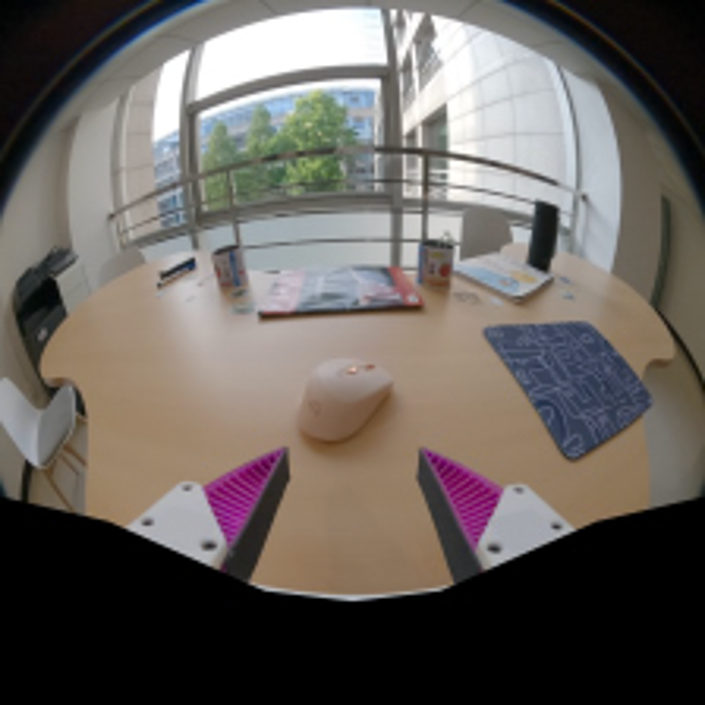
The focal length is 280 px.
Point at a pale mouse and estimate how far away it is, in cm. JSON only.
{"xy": [341, 394], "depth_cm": 25.6}
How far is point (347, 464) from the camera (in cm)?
23.2
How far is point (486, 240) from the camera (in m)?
1.258
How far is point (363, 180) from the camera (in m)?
1.543
